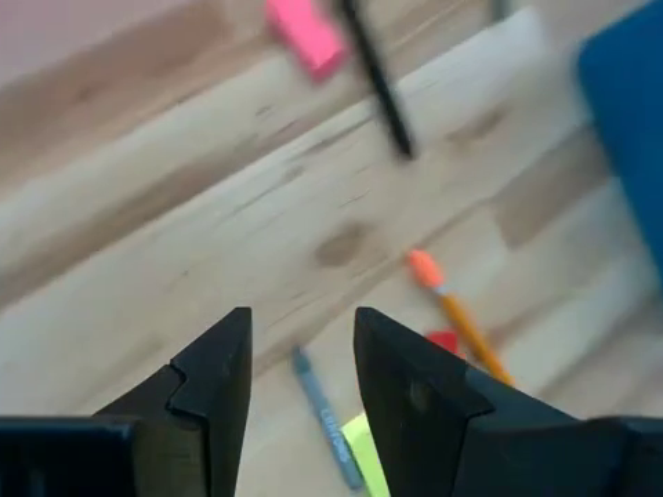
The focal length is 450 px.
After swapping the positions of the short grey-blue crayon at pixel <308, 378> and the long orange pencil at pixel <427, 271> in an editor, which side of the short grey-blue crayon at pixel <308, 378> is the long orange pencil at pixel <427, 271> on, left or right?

left

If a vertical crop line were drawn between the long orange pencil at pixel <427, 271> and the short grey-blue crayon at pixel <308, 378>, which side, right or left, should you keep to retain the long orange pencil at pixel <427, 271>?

right

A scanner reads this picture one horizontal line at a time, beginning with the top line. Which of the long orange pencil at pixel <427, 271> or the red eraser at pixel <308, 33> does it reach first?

the red eraser

